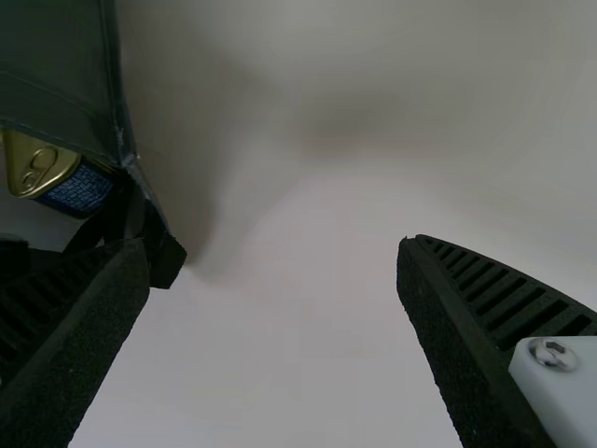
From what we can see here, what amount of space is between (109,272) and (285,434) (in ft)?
0.609

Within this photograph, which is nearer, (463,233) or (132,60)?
(463,233)

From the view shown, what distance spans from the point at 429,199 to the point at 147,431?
0.249 metres

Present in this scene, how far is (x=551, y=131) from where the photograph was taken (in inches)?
8.02

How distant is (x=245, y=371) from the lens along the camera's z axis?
0.241 metres

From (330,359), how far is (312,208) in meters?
0.095

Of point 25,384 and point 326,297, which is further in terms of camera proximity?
point 326,297

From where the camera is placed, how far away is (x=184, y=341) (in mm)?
256

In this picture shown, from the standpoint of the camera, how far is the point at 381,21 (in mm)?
239

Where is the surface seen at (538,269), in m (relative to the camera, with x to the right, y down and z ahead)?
(0.131, 0.025, 0.199)

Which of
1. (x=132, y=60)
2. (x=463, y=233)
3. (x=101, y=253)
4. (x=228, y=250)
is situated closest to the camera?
(x=101, y=253)

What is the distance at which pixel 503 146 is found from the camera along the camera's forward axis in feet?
0.690

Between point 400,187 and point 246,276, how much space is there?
11.6 centimetres

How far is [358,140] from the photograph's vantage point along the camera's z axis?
0.235m

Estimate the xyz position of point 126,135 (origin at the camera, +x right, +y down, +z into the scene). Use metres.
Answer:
(-0.077, -0.039, 0.163)

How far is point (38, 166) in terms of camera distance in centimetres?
23.0

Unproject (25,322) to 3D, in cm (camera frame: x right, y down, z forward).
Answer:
(-5.5, 2.0, 7.3)

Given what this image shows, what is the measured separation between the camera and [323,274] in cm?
23.3

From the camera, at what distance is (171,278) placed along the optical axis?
235mm

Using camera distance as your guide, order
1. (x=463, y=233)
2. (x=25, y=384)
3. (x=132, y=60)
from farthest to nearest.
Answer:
(x=132, y=60) > (x=463, y=233) > (x=25, y=384)

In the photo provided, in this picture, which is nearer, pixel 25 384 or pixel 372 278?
pixel 25 384

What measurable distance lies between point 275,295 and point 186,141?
0.435ft

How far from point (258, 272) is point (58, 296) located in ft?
0.547
